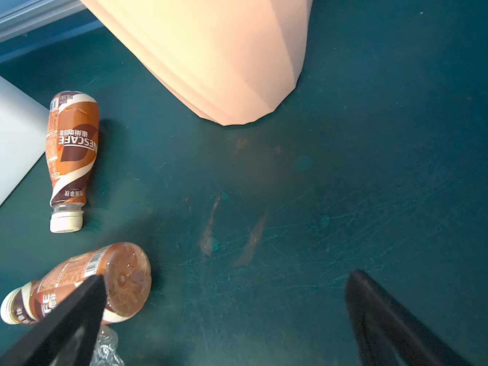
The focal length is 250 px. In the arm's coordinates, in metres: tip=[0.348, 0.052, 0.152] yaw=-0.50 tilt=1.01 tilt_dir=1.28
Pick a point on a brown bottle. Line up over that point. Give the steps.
Brown bottle: at (119, 261)
Where the gripper would land: (264, 292)
Gap right in the image ≈ -0.111 m
Gap up in the image ≈ 0.022 m
Image right, in the arm's axes = (cos(yaw), sin(yaw)) = (cos(-0.50), sin(-0.50)) = (0.878, -0.479)
Image up, in the arm's axes = (-sin(yaw), cos(yaw)) = (0.479, 0.878)
Move = gap right × image right + gap up × image up = -0.111 × (0.878, -0.479) + 0.022 × (0.479, 0.878) = (-0.087, 0.072) m
Target = tip + move = (0.348, 0.052) + (-0.087, 0.072) = (0.261, 0.124) m
Distance to move = √((-0.087)² + 0.072²) = 0.113 m
Lined up before the move (within 0.02 m)? 0.113 ≥ 0.02, so no
